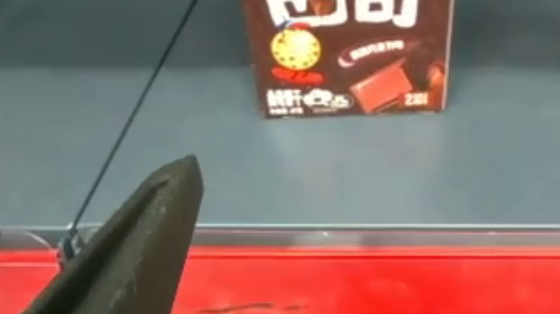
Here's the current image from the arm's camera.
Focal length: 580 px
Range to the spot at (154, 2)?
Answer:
Roughly 40.8 cm
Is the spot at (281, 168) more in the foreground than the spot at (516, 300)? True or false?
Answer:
False
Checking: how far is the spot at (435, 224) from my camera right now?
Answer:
Roughly 22.4 cm
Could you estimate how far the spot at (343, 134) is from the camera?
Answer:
Roughly 27.8 cm
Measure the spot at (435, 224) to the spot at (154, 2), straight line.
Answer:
Roughly 26.5 cm
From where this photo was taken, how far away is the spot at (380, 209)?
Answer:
Roughly 23.5 cm
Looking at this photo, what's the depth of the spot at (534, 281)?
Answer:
Roughly 21.2 cm
